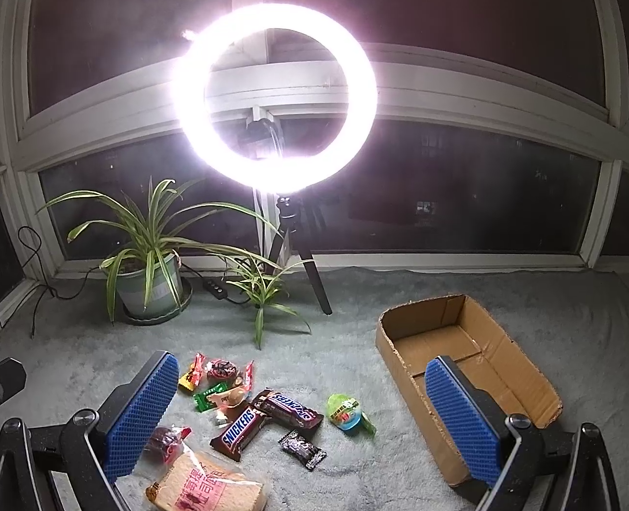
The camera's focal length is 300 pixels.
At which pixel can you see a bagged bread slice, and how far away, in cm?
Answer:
x=206, y=498, 20.3 cm
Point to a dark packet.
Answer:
x=302, y=449
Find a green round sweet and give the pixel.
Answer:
x=347, y=412
